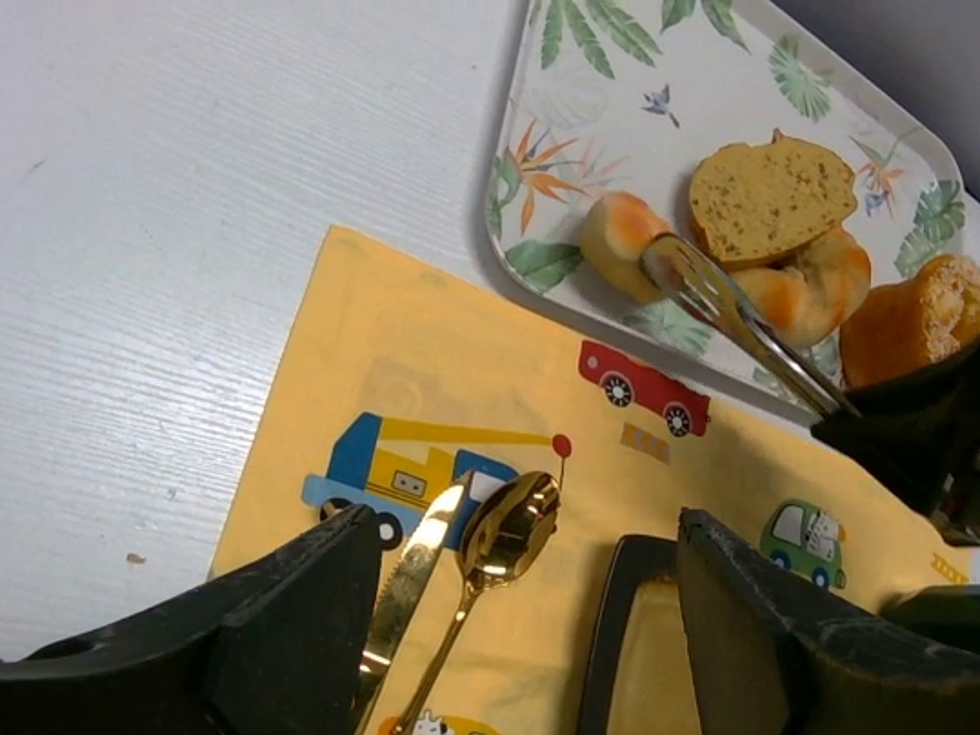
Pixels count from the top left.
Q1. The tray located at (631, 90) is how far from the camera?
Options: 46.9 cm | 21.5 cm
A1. 46.9 cm

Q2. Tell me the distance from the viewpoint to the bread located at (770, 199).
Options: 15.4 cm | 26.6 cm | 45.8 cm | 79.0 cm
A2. 45.8 cm

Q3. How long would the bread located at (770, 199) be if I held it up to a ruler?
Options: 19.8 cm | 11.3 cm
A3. 11.3 cm

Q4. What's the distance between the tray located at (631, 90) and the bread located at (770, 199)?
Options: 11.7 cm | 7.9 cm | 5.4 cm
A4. 11.7 cm

